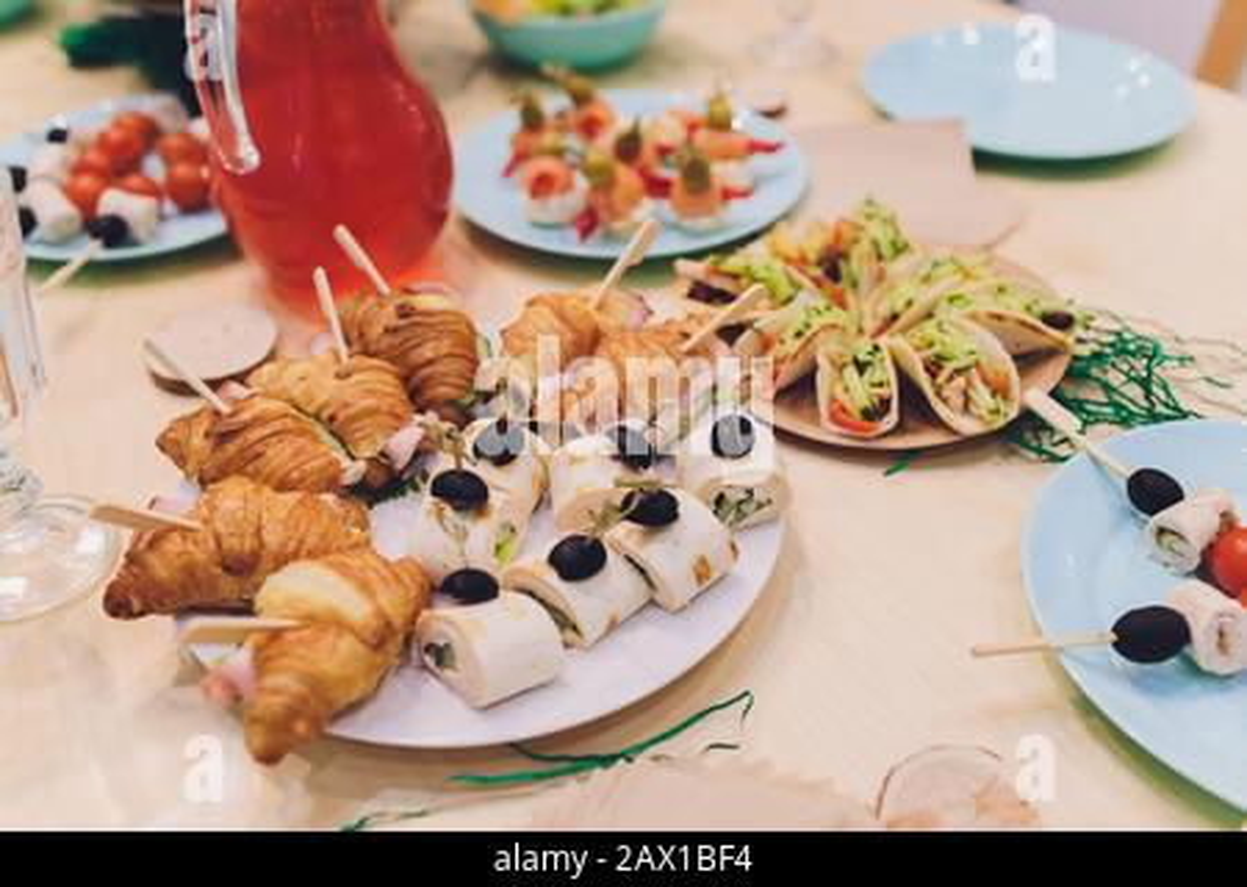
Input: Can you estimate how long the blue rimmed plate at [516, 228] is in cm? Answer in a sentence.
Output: I'd say 21.8 centimetres.
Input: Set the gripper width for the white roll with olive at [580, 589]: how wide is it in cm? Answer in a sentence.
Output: It measures about 4.5 centimetres.
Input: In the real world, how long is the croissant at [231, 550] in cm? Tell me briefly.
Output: 11.5 centimetres.
